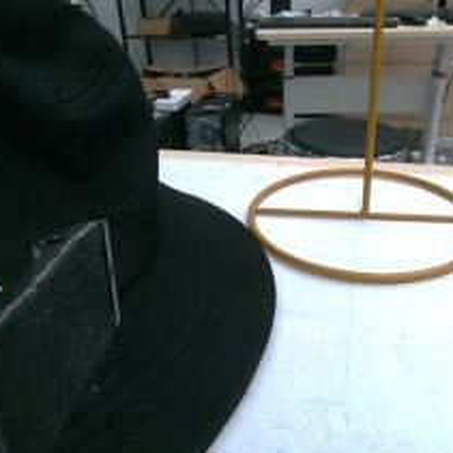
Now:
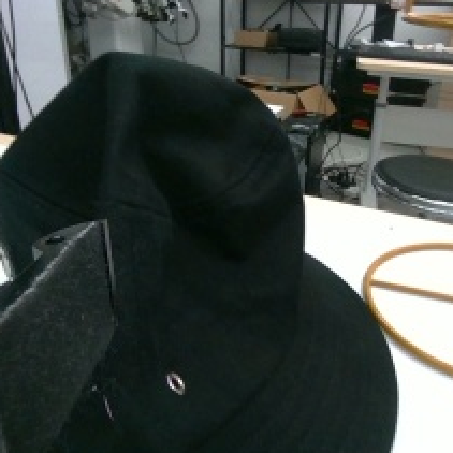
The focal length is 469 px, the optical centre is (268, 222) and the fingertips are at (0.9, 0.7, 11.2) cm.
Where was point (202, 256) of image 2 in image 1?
[38, 177]
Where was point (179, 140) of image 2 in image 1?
out of view
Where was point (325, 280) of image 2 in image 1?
[196, 206]
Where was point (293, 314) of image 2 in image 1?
[152, 231]
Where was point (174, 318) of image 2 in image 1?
[0, 235]
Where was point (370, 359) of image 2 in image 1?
[248, 272]
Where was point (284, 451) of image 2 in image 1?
[144, 358]
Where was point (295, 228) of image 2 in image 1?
[145, 144]
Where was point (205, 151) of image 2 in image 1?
[25, 66]
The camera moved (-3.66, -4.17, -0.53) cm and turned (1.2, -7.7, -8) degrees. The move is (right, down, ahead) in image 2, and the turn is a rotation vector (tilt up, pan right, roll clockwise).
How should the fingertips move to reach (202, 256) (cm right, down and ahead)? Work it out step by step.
Match in image 1: (38, 177)
Lens distortion: small
Without the rotation = (38, 177) rotated by (-1.2, 7.7, 8) degrees = (119, 163)
Disparity in y = 163 - 256 = -93 px
Pixels from centre = 163 - 222 = -59 px
Depth = (focal length * move down - pixels from centre * move ahead) / disparity = (469 * (-4.17) - (-59) * (-0.53)) / (-93) = (-1955.73 - 31.27) / (-93) = -1987 / (-93) = 21.4 cm
Right of the camera = (x - centre x) * depth / focal length = (202 - 268) * 21.4 / 469 = -3.0 cm
Down from the camera = (y - centre y) * depth / focal length = (256 - 222) * 21.4 / 469 = 1.6 cm
From the fingertips = (right, down, depth) - fingertips = (-3.0, 1.6, 21.4) - (0.9, 0.7, 11.2) = (-3.9, 0.9, 10.2) cm
Is that point where the fingertips would close? no
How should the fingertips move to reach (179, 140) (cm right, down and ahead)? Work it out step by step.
Match in image 1: out of view, so can't triangulate
Depth by eye ~ 20.9 cm
Right of the camera = (x - centre x) * depth / focal length = (179 - 268) * 20.9 / 469 = -4.0 cm
Down from the camera = (y - centre y) * depth / focal length = (140 - 222) * 20.9 / 469 = -3.7 cm
From the fingertips = (right, down, depth) - fingertips = (-4.0, -3.7, 20.9) - (0.9, 0.7, 11.2) = (-4.9, -4.4, 9.7) cm
Is that point where the fingertips would close? no
